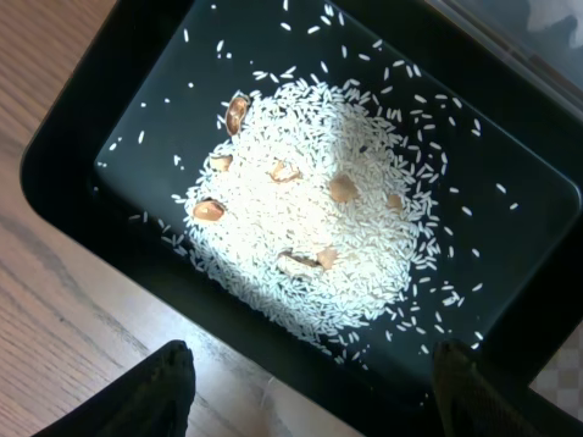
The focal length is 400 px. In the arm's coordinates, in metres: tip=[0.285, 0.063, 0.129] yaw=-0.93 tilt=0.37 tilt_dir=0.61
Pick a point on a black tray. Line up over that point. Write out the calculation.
Black tray: at (557, 244)
Spot straight below the gripper: (306, 258)
Gap right in the picture ≈ 0.147 m
Gap up in the picture ≈ 0.009 m
Picture right, in the arm's axes = (cos(yaw), sin(yaw)) = (cos(-0.93), sin(-0.93)) = (0.598, -0.802)
Picture up, in the arm's axes = (-sin(yaw), cos(yaw)) = (0.802, 0.598)
Move = gap right × picture right + gap up × picture up = 0.147 × (0.598, -0.802) + 0.009 × (0.802, 0.598) = (0.095, -0.113) m
Goal = tip + move = (0.285, 0.063) + (0.095, -0.113) = (0.380, -0.050) m
Distance to move = √(0.095² + (-0.113)²) = 0.148 m
Already lined up (within 0.02 m)? 0.148 ≥ 0.02, so no
